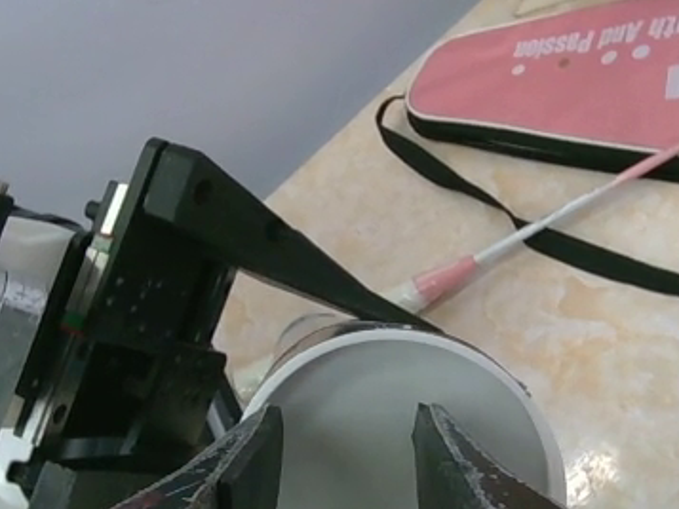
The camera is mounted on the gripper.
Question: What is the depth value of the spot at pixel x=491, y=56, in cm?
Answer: 62.2 centimeters

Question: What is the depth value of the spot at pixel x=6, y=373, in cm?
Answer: 16.5 centimeters

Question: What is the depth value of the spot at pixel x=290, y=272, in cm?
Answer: 23.9 centimeters

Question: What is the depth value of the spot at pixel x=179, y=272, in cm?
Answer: 22.7 centimeters

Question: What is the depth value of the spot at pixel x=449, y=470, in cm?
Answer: 10.6 centimeters

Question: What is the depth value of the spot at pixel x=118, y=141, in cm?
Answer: 69.9 centimeters

